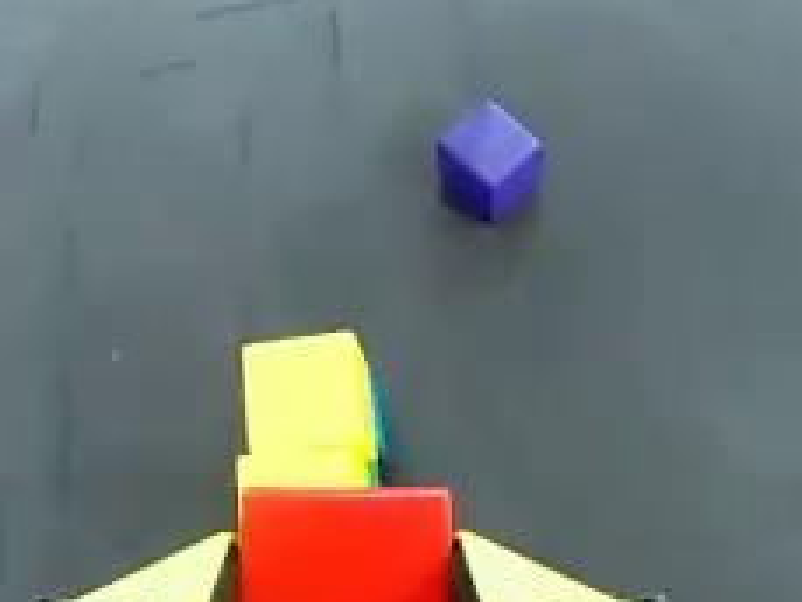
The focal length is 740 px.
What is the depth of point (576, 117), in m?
0.315
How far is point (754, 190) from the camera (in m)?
0.288
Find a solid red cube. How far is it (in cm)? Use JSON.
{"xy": [344, 572], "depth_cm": 10.4}
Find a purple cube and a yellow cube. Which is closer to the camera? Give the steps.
Purple cube: at (492, 159), depth ≈ 27.8 cm
Yellow cube: at (313, 404), depth ≈ 18.7 cm
Depths: 18.7 < 27.8
Closer: yellow cube
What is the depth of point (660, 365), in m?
0.266
